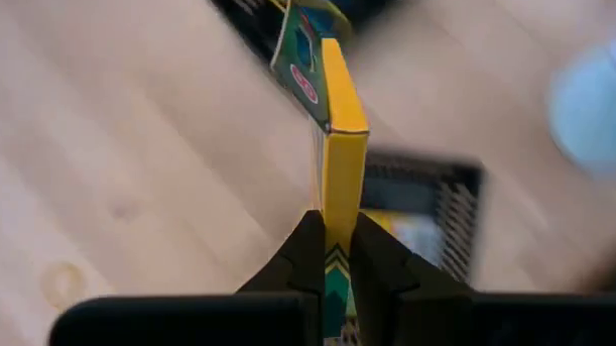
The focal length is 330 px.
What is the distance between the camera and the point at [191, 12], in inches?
~12 in

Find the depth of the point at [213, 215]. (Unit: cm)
~29 cm

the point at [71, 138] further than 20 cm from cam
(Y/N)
Y

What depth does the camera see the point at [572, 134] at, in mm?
~266 mm

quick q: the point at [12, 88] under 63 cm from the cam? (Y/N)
Y

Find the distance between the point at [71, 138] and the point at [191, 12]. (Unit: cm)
~16 cm

